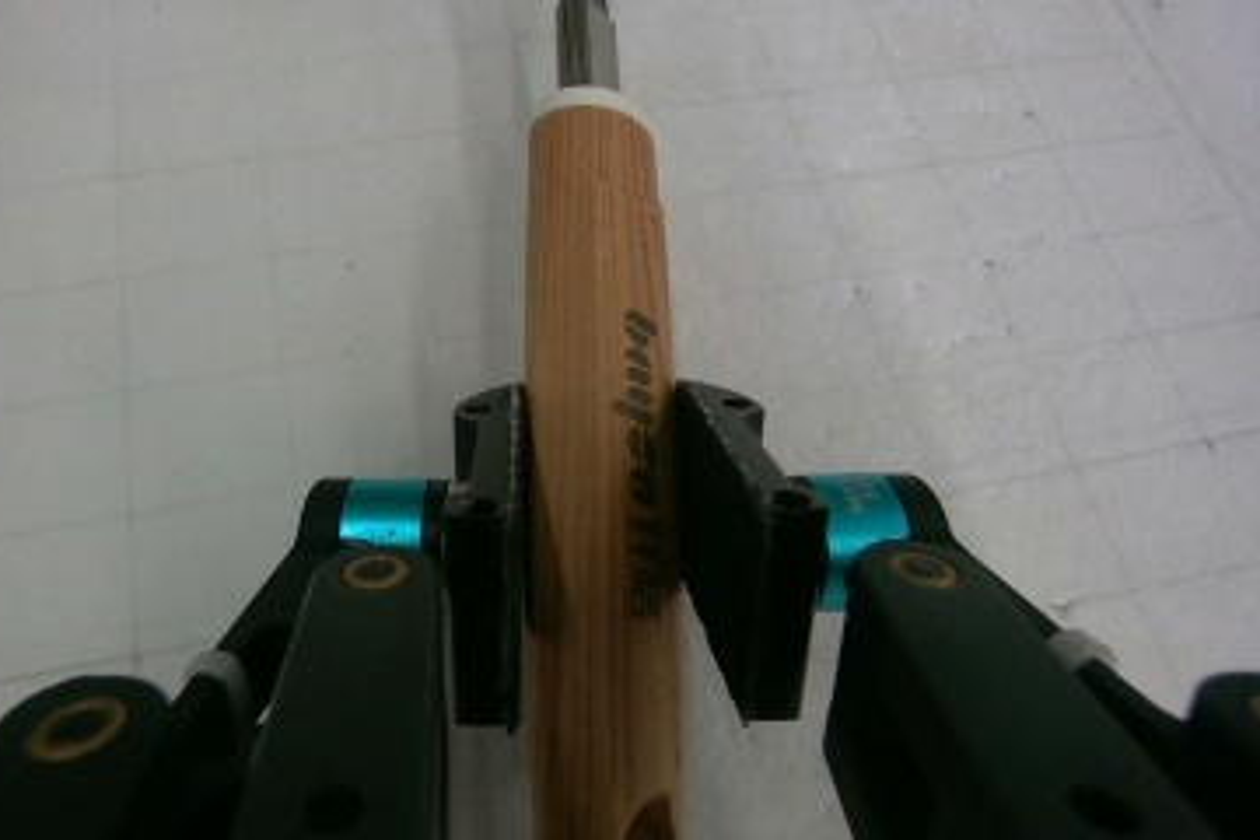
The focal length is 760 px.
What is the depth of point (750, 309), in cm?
12.6
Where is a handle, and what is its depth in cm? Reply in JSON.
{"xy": [600, 376], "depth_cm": 8.6}
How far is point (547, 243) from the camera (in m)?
0.094
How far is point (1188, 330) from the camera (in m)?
0.129
